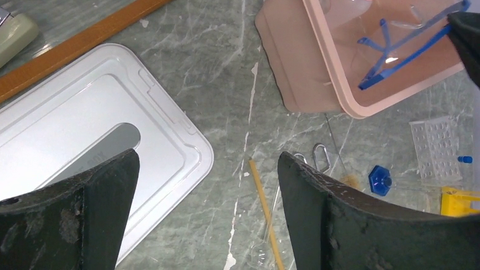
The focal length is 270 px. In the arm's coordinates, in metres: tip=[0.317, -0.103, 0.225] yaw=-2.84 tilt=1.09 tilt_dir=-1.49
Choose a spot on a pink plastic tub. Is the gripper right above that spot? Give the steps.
Pink plastic tub: pixel (310, 53)
Where the gripper would land: (150, 160)
Gap right in the picture ≈ 0.168 m
Gap up in the picture ≈ 0.131 m
Picture right, in the arm's axes = (cos(yaw), sin(yaw)) = (cos(-2.84), sin(-2.84)) = (-0.955, -0.297)
Picture up, in the arm's axes = (-sin(yaw), cos(yaw)) = (0.297, -0.955)
Move = gap right × picture right + gap up × picture up = 0.168 × (-0.955, -0.297) + 0.131 × (0.297, -0.955) = (-0.122, -0.175) m
Target = tip + move = (0.317, -0.103) + (-0.122, -0.175) = (0.195, -0.278) m
Length of the move = √((-0.122)² + (-0.175)²) = 0.213 m
Lined up (within 0.02 m)? 0.213 ≥ 0.02, so no
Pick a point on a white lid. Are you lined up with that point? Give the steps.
White lid: pixel (44, 138)
Where the gripper would land: (150, 160)
Gap right in the picture ≈ -0.119 m
Gap up in the picture ≈ 0.022 m
Picture right, in the arm's axes = (cos(yaw), sin(yaw)) = (cos(-2.84), sin(-2.84)) = (-0.955, -0.297)
Picture up, in the arm's axes = (-sin(yaw), cos(yaw)) = (0.297, -0.955)
Move = gap right × picture right + gap up × picture up = -0.119 × (-0.955, -0.297) + 0.022 × (0.297, -0.955) = (0.120, 0.014) m
Target = tip + move = (0.317, -0.103) + (0.120, 0.014) = (0.437, -0.089) m
Length of the move = √(0.120² + 0.014²) = 0.121 m
Lined up (within 0.02 m)? 0.121 ≥ 0.02, so no
